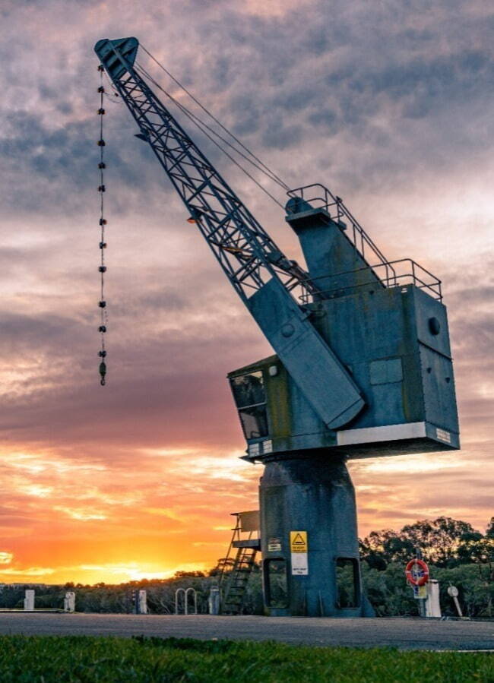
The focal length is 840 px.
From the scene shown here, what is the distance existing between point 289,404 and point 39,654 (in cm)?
2938

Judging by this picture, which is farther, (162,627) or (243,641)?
(162,627)

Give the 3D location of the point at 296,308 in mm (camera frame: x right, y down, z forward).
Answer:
(2348, -1602, 40125)

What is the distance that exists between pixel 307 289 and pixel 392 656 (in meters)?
30.3

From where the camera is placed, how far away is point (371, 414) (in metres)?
36.9

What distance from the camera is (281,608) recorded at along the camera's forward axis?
38625 mm

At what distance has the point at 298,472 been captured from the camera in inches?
1563

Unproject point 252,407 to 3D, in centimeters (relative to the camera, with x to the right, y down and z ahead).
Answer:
(28, 330, 4181)

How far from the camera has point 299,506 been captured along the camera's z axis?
39094mm

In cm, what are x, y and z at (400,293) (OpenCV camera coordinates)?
(687, -215, 3756)

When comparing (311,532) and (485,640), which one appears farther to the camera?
(311,532)

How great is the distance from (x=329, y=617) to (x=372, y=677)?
28.2 metres

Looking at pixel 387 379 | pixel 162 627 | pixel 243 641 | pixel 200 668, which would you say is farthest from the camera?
pixel 387 379

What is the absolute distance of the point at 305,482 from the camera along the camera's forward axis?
39.4 metres

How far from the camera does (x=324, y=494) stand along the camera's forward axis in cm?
3925

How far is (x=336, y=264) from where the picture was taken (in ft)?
139

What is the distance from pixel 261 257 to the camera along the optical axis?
43.5 meters

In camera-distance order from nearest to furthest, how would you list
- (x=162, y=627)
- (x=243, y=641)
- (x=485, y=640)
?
(x=243, y=641) → (x=485, y=640) → (x=162, y=627)

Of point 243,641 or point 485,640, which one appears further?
point 485,640

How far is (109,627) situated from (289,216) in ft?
88.0

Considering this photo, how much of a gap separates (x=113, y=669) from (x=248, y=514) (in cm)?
3533

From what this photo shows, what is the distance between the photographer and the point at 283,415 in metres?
39.7

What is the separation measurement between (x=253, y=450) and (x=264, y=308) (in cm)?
705
